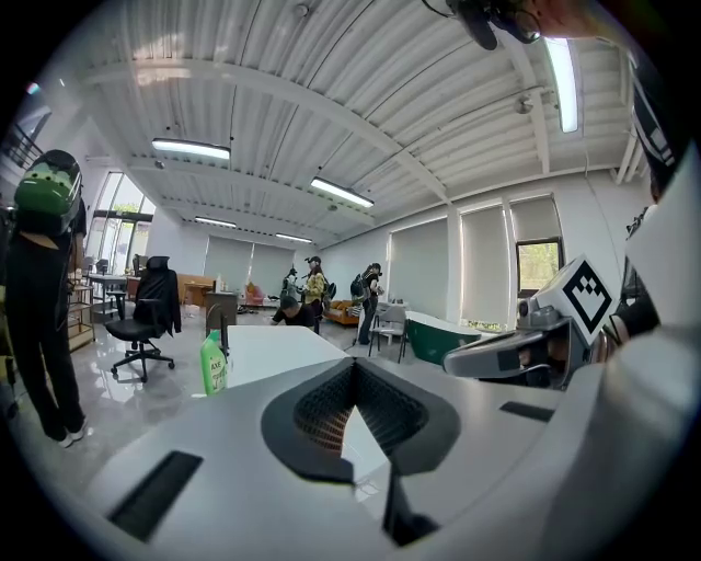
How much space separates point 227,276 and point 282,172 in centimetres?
379.8

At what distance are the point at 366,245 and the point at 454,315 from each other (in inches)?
117.33

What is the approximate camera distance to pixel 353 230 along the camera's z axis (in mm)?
4954

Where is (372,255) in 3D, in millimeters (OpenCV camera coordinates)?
(695, -607, 4494)

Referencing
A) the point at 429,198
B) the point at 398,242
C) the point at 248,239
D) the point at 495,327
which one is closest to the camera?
the point at 495,327

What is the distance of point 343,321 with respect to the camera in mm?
4091

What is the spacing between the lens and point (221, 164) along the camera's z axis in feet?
7.009

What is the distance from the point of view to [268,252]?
5201 millimetres

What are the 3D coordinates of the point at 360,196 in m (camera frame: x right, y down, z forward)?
(0.231, -1.417, 2.713)

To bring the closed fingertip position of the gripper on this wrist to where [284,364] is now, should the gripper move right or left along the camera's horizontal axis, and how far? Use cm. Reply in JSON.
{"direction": "left", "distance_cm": 35.4}

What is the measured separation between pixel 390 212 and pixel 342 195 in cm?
153.9

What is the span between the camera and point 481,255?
2379mm

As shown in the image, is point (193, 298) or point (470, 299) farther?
point (193, 298)

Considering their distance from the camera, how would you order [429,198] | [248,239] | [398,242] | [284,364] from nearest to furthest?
1. [284,364]
2. [429,198]
3. [398,242]
4. [248,239]

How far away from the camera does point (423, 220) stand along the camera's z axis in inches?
129.67

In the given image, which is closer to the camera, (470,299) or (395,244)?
(470,299)

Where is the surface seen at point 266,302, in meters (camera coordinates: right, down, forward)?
(-3.078, 0.958, 5.912)

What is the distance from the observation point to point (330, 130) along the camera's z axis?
1710 mm

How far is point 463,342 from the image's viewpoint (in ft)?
6.020

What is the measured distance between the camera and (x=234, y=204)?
362.5 cm

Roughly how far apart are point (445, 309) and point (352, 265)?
3044 mm

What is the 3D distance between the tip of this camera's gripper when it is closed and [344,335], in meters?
3.513

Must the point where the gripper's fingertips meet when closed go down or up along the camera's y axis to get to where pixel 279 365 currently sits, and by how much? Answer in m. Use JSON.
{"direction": "down", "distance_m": 0.419}

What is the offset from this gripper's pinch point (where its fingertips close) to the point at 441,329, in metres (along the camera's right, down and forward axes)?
(1.280, 0.650, 1.924)

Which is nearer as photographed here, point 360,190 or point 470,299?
point 470,299

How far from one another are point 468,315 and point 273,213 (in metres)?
5.144

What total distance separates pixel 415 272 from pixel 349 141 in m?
2.756
